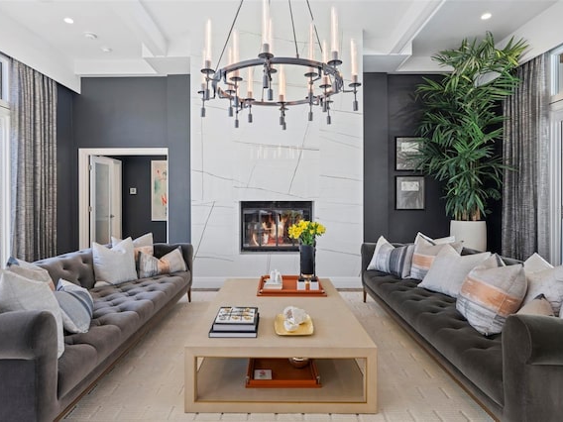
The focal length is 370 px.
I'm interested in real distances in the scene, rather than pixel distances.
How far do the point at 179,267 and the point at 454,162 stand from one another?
352 centimetres

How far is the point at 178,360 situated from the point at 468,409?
182 centimetres

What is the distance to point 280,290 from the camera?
2.95 metres

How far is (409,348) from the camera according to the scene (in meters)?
2.83

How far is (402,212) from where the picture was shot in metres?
5.44

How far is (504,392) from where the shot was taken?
1.55 metres

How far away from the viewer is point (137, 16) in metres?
3.81

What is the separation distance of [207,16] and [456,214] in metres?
3.96

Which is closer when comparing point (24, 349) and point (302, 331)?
point (24, 349)

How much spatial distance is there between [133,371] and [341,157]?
352 cm

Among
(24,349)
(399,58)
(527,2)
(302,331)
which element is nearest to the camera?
(24,349)

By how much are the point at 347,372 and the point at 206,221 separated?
3113mm

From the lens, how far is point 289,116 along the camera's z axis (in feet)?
15.9

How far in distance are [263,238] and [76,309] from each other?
10.3 feet

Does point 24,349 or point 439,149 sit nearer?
point 24,349

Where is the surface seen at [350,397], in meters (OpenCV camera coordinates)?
(0.36, 0.98, 1.93)

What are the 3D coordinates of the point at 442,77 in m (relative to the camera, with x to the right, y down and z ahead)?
(2.34, -1.94, 5.39)

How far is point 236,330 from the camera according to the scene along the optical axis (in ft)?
6.57

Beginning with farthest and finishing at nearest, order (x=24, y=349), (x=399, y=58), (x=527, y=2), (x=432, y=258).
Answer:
(x=399, y=58)
(x=527, y=2)
(x=432, y=258)
(x=24, y=349)

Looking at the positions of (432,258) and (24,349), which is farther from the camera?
(432,258)

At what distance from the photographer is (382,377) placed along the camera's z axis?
234 cm

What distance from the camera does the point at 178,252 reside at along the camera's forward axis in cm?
384

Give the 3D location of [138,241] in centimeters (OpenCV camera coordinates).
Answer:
(-150, 32, 380)
